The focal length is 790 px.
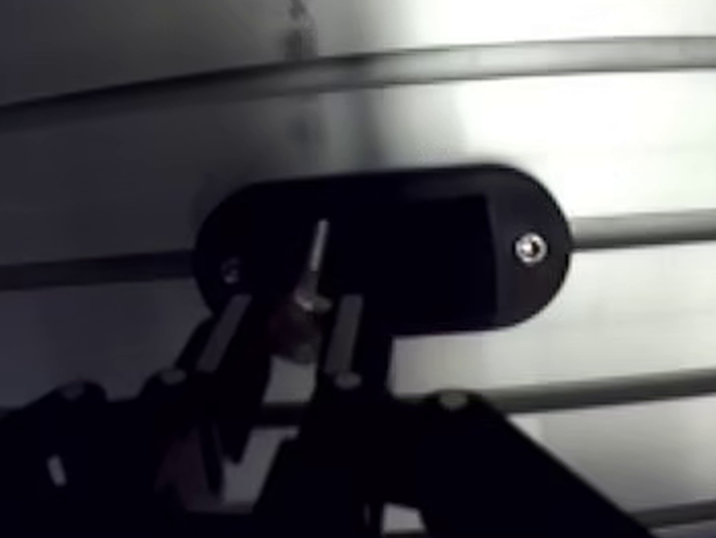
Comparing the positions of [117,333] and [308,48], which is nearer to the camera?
[308,48]

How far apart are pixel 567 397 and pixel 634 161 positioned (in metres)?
0.08

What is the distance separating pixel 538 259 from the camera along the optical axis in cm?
20.5

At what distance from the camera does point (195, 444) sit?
0.13 m

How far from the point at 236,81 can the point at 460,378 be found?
0.353 feet

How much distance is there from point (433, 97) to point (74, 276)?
124 mm

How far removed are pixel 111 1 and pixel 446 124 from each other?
10.2 centimetres

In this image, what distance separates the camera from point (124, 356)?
9.45 inches

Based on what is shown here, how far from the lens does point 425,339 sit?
0.23 metres

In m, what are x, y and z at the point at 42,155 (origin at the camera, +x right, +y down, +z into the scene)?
(-0.096, -0.034, 0.224)

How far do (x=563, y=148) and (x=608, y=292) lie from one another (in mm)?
44

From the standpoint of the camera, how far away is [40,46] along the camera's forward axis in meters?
0.21

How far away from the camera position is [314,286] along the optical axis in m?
0.19

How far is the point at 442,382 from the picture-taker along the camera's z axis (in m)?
0.23

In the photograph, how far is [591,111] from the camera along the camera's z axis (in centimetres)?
20.4

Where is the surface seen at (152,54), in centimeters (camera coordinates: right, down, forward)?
(-5.9, -6.0, 21.1)

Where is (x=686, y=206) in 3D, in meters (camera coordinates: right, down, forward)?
(0.092, -0.018, 0.208)

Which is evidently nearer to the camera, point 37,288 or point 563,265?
point 563,265

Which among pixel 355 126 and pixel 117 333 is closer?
pixel 355 126

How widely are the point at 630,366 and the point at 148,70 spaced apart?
165 millimetres

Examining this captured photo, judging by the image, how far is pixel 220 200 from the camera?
221 mm
